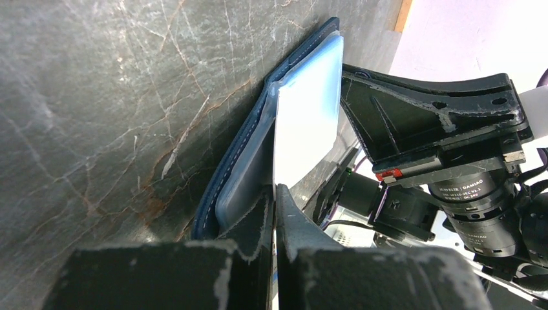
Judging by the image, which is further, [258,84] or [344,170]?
[344,170]

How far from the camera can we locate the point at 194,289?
0.100 ft

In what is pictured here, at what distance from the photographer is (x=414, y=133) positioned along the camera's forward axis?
8.17 inches

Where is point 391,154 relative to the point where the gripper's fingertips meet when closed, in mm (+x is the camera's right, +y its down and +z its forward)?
(91, -20, 70)

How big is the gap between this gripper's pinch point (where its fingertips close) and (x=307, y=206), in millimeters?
205

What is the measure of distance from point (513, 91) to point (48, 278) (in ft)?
0.86

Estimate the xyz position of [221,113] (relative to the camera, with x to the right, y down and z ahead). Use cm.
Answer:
(-2.4, -1.7, 11.6)

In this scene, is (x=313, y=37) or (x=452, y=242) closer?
(x=313, y=37)

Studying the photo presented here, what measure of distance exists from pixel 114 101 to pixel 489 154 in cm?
20.8

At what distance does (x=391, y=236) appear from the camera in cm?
41.0

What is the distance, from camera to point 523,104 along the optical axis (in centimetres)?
18.4

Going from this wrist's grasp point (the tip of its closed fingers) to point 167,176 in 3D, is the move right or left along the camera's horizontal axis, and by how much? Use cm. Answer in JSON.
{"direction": "left", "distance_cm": 3.8}

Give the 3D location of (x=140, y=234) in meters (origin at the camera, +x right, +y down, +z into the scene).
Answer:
(-0.049, 0.028, 0.099)

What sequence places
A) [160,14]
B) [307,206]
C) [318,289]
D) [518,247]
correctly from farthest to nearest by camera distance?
[307,206]
[518,247]
[160,14]
[318,289]

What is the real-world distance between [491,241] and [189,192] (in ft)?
0.81

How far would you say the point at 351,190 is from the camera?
1.446 feet

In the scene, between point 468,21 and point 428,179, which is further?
point 468,21

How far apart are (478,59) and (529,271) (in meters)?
0.47

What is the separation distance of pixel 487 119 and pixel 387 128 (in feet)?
0.20

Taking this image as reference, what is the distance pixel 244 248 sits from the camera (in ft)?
0.23

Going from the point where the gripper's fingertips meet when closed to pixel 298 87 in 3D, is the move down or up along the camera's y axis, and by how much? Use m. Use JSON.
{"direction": "up", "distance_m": 0.055}

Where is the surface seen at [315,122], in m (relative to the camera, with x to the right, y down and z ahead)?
(0.024, -0.022, 0.182)

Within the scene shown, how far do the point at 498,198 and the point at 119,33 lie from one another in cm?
25.3

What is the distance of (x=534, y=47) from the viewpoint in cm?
50.7

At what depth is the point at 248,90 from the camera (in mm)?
128

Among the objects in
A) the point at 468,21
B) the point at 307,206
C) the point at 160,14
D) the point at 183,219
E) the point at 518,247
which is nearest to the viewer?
the point at 160,14

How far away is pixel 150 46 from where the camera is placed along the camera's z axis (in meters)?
0.07
